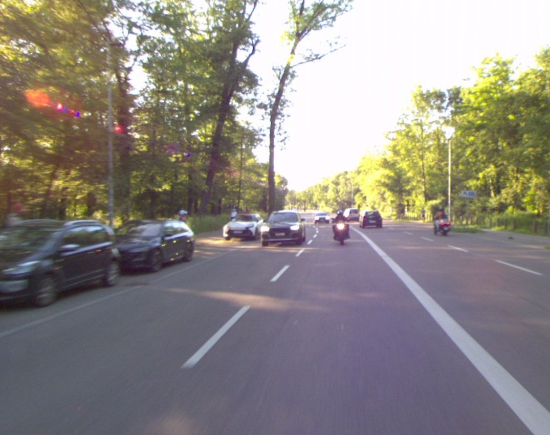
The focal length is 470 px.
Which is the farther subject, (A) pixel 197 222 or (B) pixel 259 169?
(B) pixel 259 169

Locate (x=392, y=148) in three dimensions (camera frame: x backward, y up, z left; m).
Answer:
(-76.77, 11.84, -20.43)

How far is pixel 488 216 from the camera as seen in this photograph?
3944 centimetres

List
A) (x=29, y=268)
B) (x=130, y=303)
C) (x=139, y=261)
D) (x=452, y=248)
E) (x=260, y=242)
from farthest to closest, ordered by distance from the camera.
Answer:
(x=260, y=242) → (x=452, y=248) → (x=139, y=261) → (x=130, y=303) → (x=29, y=268)

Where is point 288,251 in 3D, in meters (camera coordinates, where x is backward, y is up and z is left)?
(-19.91, -1.39, -0.76)

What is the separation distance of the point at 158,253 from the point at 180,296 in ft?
13.5

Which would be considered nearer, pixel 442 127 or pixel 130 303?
pixel 130 303

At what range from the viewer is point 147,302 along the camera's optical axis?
978 cm

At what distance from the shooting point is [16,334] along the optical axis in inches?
301

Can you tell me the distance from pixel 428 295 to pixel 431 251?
349 inches

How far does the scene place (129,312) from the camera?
882 centimetres

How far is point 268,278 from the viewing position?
475 inches

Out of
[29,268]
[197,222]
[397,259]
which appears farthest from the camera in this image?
[197,222]

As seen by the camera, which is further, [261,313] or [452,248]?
[452,248]

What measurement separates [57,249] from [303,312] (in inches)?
195

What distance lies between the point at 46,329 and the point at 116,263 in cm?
365

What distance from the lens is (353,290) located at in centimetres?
941

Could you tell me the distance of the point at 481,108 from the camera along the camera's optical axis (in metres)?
48.7

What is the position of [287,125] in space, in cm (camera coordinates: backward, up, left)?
(-4320, 857, -162)

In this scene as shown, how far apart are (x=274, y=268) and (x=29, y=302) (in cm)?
687

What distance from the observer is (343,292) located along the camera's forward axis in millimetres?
9393

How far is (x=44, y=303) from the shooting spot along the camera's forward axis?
29.3 ft

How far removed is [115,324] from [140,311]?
913mm
